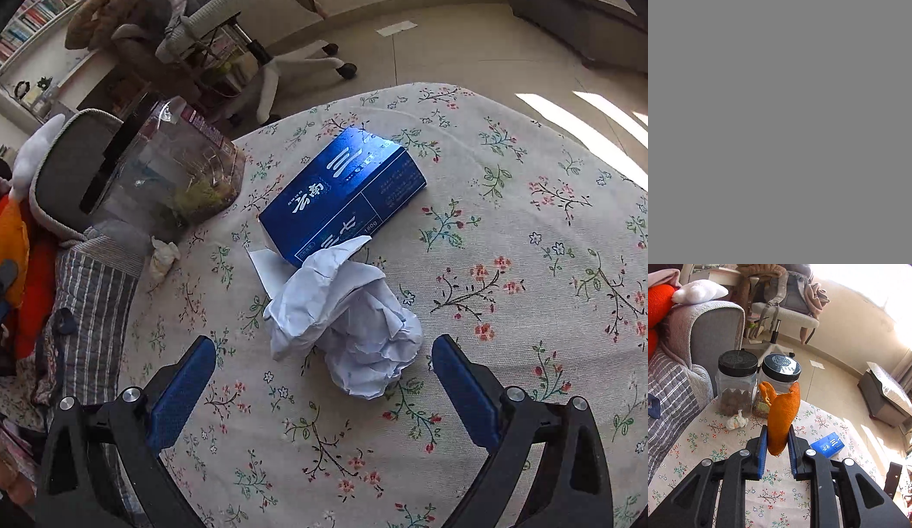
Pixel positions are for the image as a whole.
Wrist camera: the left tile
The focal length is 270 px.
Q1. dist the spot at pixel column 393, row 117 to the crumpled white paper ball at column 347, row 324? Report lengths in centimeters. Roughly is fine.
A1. About 19 cm.

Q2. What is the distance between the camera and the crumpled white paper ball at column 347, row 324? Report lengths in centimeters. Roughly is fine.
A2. I'd say 14 cm.

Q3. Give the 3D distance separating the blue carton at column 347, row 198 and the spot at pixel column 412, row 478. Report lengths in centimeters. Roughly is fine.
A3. ~17 cm

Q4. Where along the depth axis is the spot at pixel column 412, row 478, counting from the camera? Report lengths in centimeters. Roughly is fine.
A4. Looks like 11 cm.

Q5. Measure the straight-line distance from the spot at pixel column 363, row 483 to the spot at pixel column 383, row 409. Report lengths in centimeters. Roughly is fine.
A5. Estimated: 5 cm.

